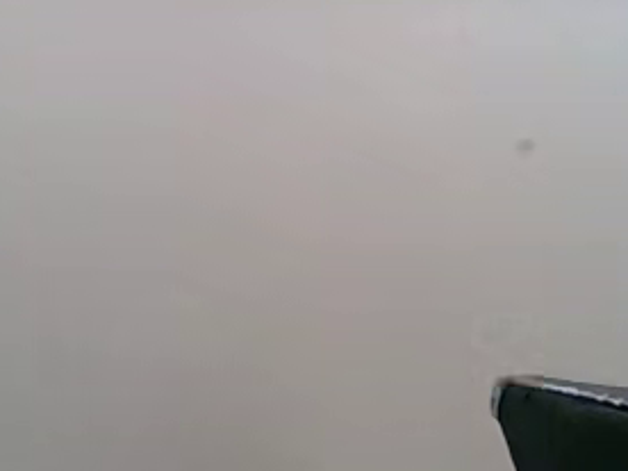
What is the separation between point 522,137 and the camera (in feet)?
0.73

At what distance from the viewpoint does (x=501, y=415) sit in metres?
0.10

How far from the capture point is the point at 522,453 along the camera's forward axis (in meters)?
0.10

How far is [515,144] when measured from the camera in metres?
0.22
